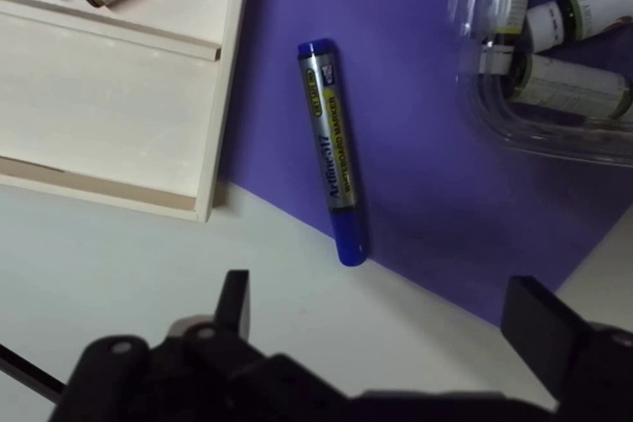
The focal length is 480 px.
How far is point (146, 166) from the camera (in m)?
0.277
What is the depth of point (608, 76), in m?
0.242
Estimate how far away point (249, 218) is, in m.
0.293
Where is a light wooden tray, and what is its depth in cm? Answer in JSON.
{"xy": [68, 103], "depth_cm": 26.6}
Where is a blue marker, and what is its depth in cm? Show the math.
Position in the image: (333, 149)
Opposite edges: (314, 40), (357, 264)
Size in pixels = √((357 − 314)² + (264 − 40)²) = 228 px
Real size ≈ 12.7 cm
Depth = focal length × real size / size in pixels = 480 × 12.7 / 228 = 26.7 cm
